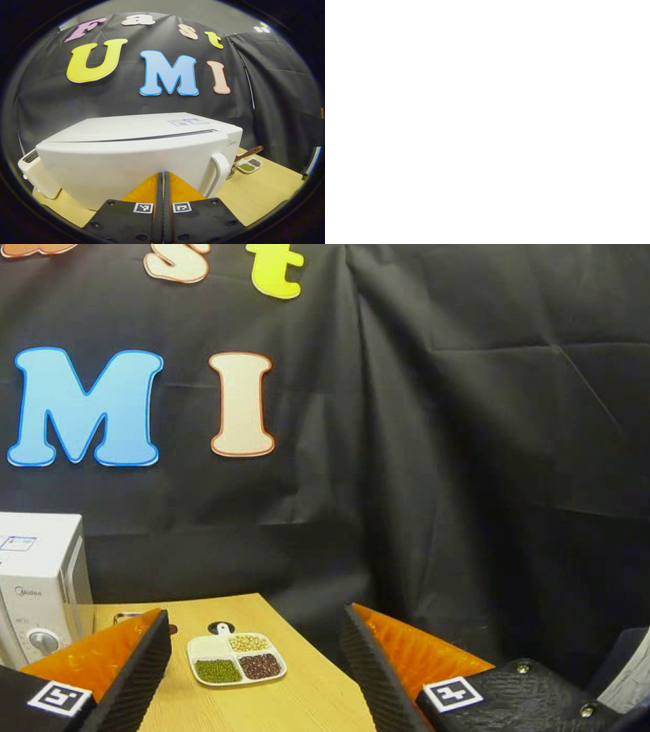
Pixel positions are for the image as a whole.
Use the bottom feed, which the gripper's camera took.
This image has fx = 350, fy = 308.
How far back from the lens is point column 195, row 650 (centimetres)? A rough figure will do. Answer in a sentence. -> The z-distance from the camera to point column 195, row 650 is 48 centimetres.
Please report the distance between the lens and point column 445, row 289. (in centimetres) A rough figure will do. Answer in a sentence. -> Point column 445, row 289 sits 71 centimetres from the camera.
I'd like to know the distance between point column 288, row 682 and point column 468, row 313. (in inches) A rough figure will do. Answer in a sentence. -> The straight-line distance between point column 288, row 682 and point column 468, row 313 is 37 inches.
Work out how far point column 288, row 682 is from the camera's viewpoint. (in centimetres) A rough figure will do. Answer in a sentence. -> The estimated depth of point column 288, row 682 from the camera is 44 centimetres.
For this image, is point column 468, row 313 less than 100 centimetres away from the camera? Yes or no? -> Yes.
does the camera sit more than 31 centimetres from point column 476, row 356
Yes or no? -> Yes.
